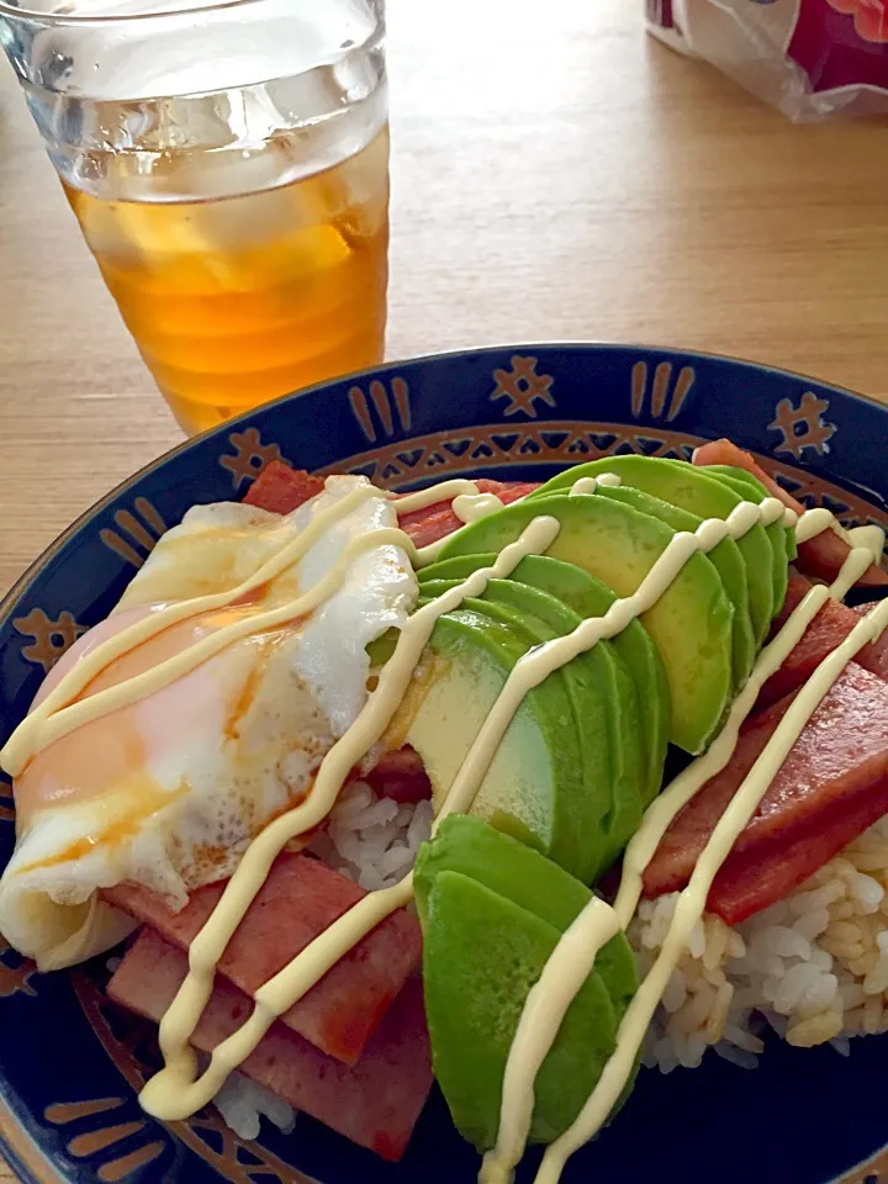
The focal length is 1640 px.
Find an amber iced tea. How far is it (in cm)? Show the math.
Pixel: (250, 283)
Opposite edges: (120, 310), (386, 253)
Size in pixels = sqrt((386 - 120)**2 + (310 - 253)**2) = 272 px
True size ~ 6.7 cm
Depth = focal length * true size / size in pixels = 1640 * 6.7 / 272 = 40.4 cm
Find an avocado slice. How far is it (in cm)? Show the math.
Pixel: (623, 571)
Opposite edges: (534, 497), (729, 680)
Size in pixels = sqrt((729 - 534)**2 + (680 - 497)**2) = 267 px
True size ~ 5.4 cm
Depth = focal length * true size / size in pixels = 1640 * 5.4 / 267 = 33.2 cm
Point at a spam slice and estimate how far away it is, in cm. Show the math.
Pixel: (297, 1062)
Opposite edges: (117, 971), (423, 1104)
Size in pixels = sqrt((423 - 117)**2 + (1104 - 971)**2) = 334 px
True size ~ 6.4 cm
Depth = focal length * true size / size in pixels = 1640 * 6.4 / 334 = 31.4 cm
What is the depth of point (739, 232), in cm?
51.9
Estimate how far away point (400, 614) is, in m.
0.336
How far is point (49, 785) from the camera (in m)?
0.336
